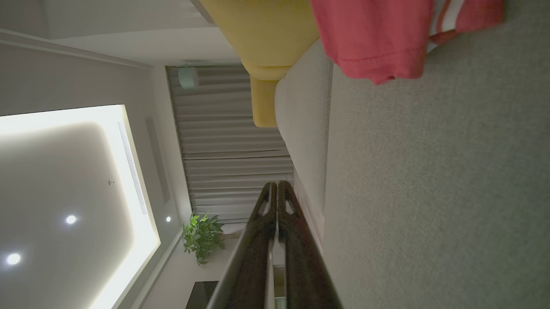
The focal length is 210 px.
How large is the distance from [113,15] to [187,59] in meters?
1.330

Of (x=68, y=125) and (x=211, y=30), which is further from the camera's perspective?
(x=68, y=125)

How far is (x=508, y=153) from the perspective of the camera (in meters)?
0.098

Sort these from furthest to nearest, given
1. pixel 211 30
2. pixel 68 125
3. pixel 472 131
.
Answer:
pixel 68 125, pixel 211 30, pixel 472 131

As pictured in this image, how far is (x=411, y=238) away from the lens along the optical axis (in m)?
0.166

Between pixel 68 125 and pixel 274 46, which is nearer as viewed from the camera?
pixel 274 46

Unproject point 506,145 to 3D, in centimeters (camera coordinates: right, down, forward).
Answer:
(11.3, -1.3, 9.8)

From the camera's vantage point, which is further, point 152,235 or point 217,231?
point 217,231

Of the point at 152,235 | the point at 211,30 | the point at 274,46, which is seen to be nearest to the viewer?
the point at 274,46

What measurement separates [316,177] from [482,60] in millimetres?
552

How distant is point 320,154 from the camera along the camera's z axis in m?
0.599

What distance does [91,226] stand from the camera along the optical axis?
1.968 meters

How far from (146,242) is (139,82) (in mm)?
2280

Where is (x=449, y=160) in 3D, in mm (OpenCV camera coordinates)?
(109, -7, 130)

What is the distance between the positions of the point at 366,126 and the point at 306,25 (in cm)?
49.2

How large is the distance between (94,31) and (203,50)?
1.022 m

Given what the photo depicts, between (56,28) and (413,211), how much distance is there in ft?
8.032

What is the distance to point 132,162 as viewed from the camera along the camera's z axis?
2.687 m

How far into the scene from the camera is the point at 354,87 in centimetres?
25.7

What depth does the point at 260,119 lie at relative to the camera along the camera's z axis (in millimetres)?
2805

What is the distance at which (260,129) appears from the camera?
12.056 feet

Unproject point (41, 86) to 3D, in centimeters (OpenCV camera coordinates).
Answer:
(-195.0, -71.2, 165.3)

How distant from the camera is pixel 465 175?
0.121 meters
